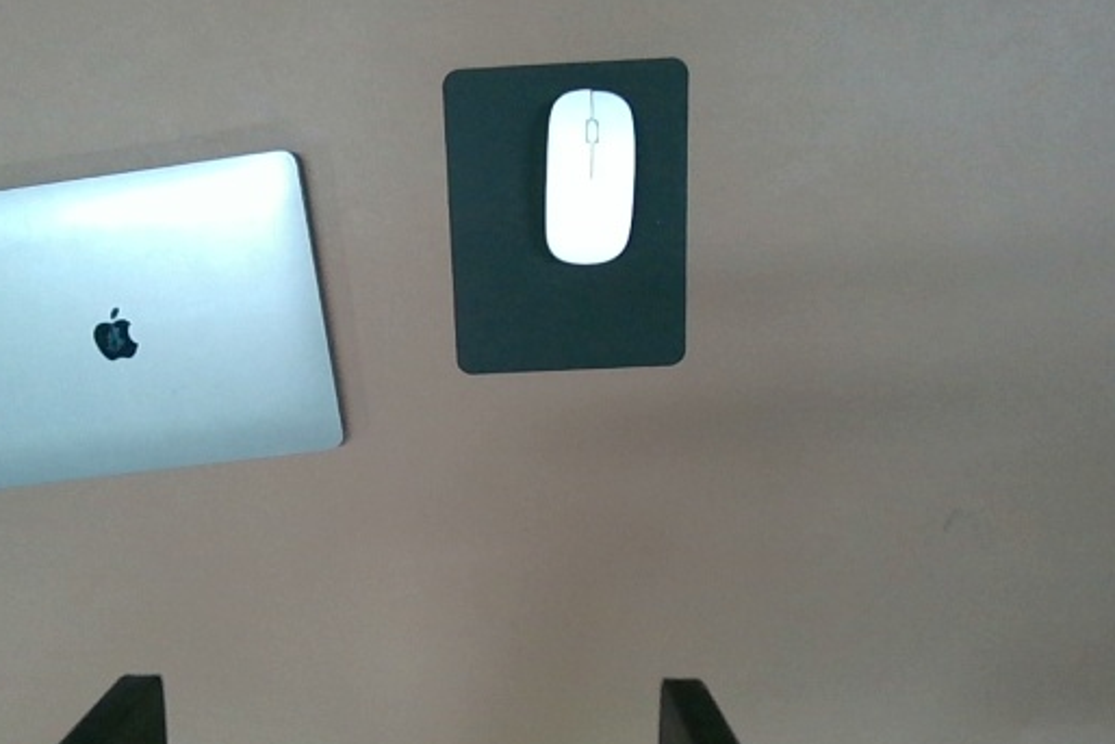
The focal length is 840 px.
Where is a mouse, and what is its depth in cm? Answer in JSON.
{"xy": [591, 161], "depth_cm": 55.3}
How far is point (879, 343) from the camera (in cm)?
60.4
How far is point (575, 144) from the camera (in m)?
0.550
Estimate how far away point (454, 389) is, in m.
0.617
